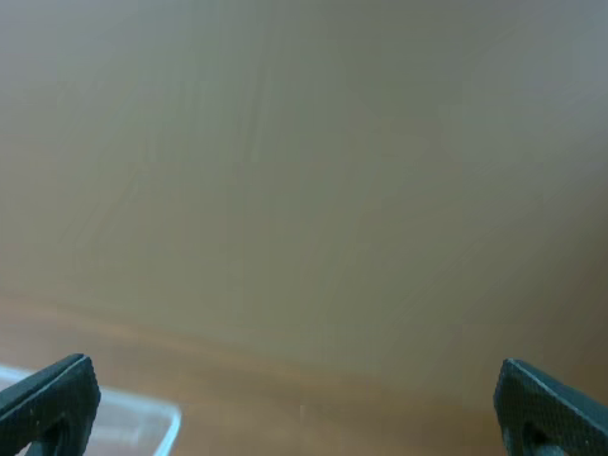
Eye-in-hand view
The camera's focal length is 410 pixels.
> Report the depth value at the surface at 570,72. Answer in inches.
Along the camera's viewing axis, the surface at 570,72 is 21.2 inches out.
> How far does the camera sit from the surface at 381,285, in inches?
Looking through the camera, the surface at 381,285 is about 24.4 inches away.
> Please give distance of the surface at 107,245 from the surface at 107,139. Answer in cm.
The vector from the surface at 107,245 to the surface at 107,139 has a length of 17.2 centimeters.
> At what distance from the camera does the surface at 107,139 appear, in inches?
The distance from the camera to the surface at 107,139 is 25.4 inches.
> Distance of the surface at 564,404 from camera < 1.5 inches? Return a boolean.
False
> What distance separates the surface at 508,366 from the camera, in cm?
Seen from the camera, the surface at 508,366 lies at a depth of 9.2 centimeters.
